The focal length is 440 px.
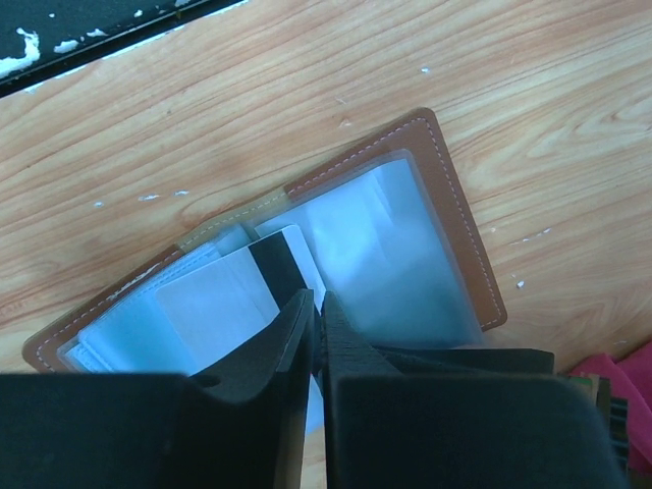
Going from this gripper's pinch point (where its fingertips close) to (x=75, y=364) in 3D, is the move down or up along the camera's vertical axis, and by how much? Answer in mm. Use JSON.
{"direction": "down", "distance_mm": 28}

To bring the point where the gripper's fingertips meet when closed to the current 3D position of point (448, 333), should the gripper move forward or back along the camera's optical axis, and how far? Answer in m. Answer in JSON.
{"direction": "forward", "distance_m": 0.039}

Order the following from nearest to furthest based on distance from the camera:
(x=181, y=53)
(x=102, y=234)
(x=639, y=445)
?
(x=181, y=53)
(x=102, y=234)
(x=639, y=445)

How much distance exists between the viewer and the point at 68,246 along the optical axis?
15.3cm

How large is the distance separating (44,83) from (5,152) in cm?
2.6

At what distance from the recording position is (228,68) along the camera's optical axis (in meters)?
0.136

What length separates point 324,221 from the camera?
0.161 m

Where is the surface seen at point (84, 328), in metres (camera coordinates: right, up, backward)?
(-0.092, -0.032, -0.166)

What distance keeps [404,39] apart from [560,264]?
0.119m

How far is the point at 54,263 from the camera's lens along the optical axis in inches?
6.09

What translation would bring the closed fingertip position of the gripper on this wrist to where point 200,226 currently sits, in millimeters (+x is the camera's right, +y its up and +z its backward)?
(-41, 25, -8)

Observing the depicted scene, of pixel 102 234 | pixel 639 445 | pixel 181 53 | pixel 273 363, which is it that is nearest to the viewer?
pixel 273 363

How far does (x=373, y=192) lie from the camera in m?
0.160

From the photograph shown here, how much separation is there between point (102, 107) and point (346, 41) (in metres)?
0.079

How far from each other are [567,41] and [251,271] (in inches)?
5.39

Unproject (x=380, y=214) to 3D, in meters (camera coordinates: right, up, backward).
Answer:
(0.020, 0.011, -0.162)

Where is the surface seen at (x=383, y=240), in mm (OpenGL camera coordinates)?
(22, 1, -166)

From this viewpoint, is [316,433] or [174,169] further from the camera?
[316,433]

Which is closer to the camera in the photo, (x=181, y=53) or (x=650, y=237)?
(x=181, y=53)

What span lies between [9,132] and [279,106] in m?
0.083

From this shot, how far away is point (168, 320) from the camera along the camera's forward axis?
165mm

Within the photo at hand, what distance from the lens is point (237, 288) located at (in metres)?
0.163

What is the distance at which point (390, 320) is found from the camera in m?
0.177

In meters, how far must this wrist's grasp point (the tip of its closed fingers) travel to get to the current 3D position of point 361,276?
0.027

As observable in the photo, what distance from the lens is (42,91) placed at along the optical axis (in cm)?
13.1

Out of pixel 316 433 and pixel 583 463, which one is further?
pixel 316 433

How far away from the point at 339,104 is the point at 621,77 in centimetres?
10.5
